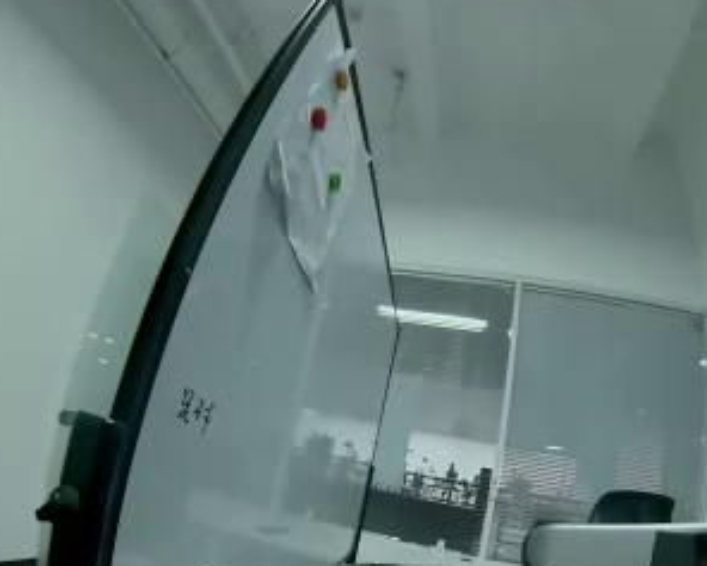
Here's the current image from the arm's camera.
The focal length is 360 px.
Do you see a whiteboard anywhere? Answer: yes
